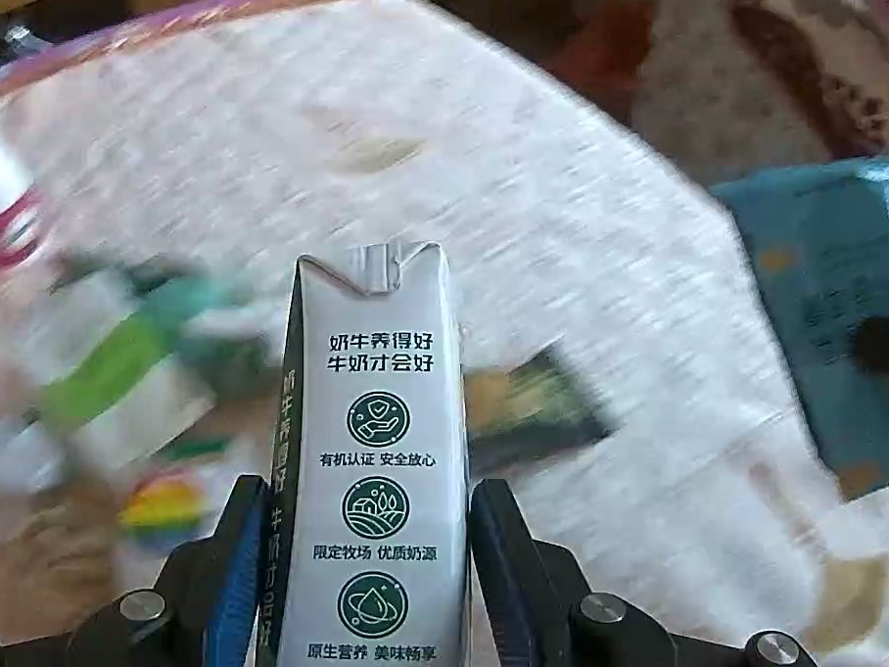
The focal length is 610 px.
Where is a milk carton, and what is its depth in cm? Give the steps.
Location: (370, 525)
Endpoints: (271, 526), (464, 537)
Size in the image = √((464 − 271)² + (537 − 526)²) = 193 px
Real size ≈ 3.5 cm
Depth = focal length × real size ÷ size in the image = 610 × 3.5 ÷ 193 = 11.1 cm
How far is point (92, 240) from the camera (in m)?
0.342
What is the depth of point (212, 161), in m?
0.389
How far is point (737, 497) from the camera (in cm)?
23.1
